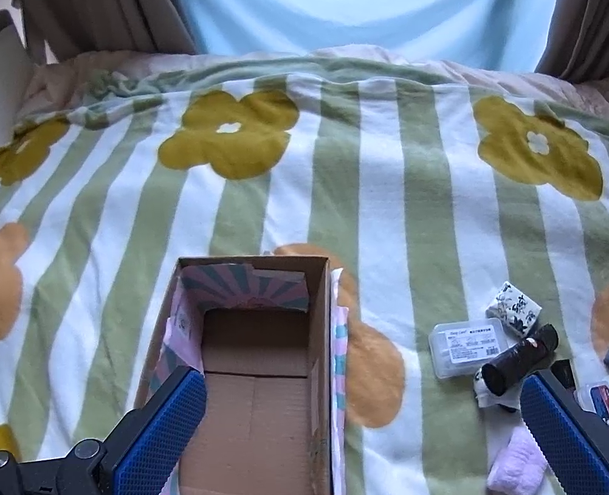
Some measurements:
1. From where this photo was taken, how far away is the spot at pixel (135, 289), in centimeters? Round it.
51
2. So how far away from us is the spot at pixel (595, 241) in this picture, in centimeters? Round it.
47
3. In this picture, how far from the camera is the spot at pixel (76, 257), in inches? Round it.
22
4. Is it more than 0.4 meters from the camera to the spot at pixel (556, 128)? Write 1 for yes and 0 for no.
1
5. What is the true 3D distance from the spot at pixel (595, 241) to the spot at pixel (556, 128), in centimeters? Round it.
29
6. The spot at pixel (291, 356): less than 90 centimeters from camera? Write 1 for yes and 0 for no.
1
